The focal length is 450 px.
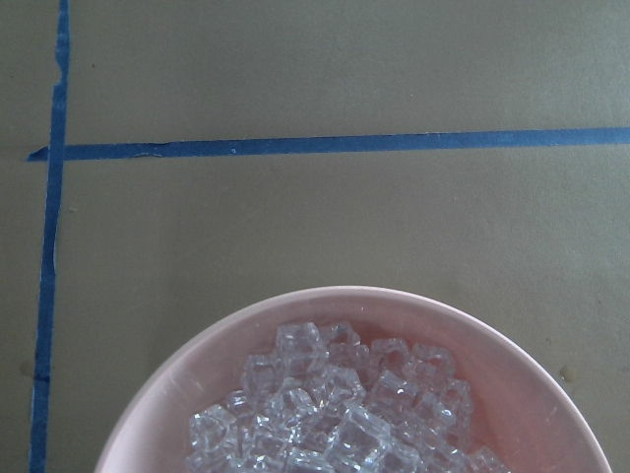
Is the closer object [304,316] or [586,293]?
[304,316]

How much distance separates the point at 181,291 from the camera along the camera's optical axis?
0.280 meters

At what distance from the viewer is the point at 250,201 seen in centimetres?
28.6

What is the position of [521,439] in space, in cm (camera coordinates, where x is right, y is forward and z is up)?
(9.5, 21.1, -9.5)

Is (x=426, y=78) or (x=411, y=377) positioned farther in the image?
(x=426, y=78)

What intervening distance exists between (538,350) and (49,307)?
0.298 metres

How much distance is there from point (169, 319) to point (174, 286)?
0.067ft

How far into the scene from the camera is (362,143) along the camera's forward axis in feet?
0.944

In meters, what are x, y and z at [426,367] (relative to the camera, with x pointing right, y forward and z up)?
(0.055, 0.229, -0.066)

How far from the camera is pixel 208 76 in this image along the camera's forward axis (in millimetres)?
296

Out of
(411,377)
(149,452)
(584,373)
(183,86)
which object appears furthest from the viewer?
(183,86)

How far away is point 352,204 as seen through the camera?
0.284 meters

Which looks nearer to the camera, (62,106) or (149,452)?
(149,452)

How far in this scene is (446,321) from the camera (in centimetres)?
18.4

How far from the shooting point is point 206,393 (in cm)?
22.6

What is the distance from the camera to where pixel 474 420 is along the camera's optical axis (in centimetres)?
23.1

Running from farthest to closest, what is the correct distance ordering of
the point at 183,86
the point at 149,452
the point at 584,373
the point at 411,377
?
the point at 183,86 > the point at 584,373 > the point at 411,377 > the point at 149,452

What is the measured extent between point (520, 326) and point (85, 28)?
338 mm

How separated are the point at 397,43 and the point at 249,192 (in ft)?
0.446

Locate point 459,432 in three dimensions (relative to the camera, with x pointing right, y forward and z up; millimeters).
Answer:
(72, 228, -99)

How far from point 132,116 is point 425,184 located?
19.3 centimetres

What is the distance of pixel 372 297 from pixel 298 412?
0.085m

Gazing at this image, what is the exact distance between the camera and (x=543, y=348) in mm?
269
